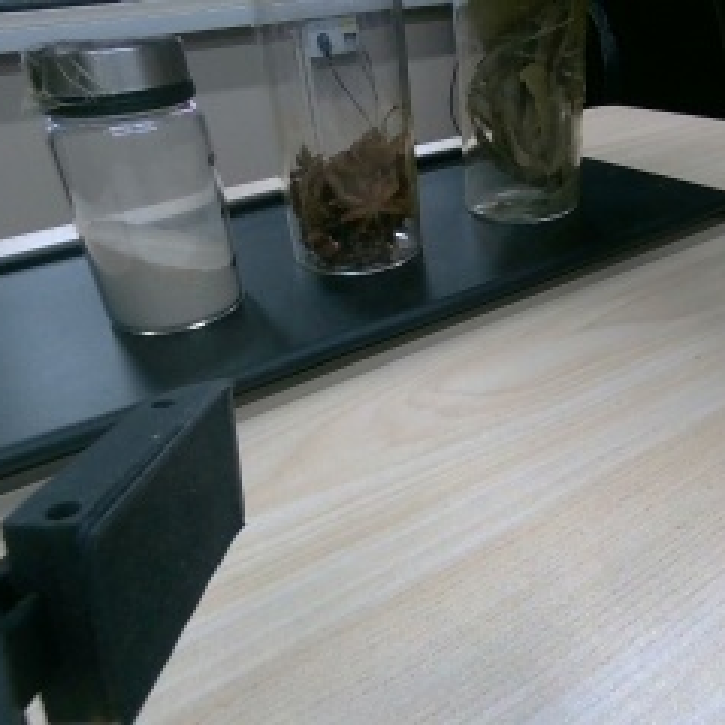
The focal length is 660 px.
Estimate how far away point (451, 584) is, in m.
0.164
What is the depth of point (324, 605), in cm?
16.1
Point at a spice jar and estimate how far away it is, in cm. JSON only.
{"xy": [113, 89], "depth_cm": 22.3}
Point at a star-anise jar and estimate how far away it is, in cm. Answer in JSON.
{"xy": [330, 55], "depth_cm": 26.3}
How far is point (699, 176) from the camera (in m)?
0.444
